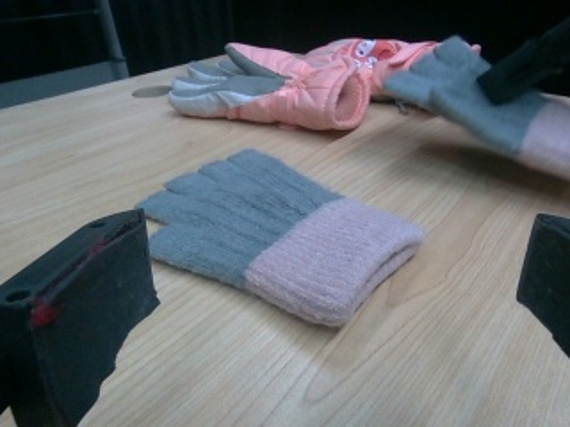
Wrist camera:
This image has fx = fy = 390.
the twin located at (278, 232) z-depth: 19.8 centimeters
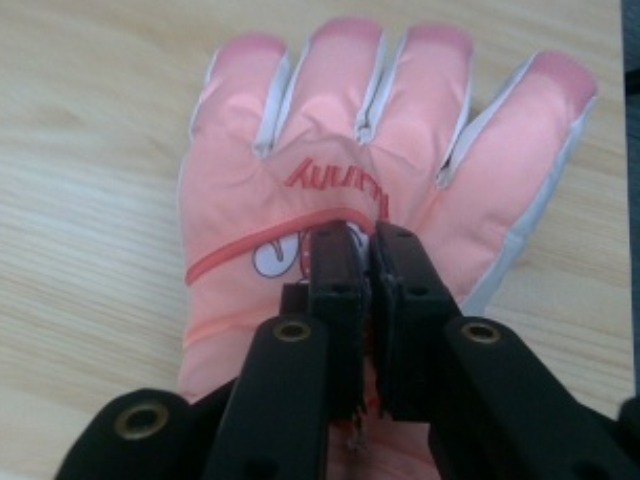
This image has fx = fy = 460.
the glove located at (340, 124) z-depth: 16.0 centimeters
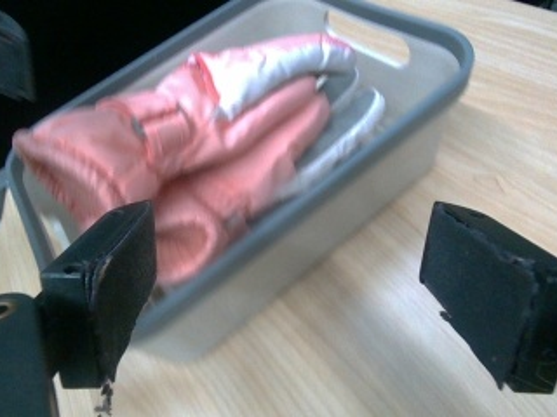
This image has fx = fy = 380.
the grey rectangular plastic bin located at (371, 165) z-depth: 20.1 centimeters
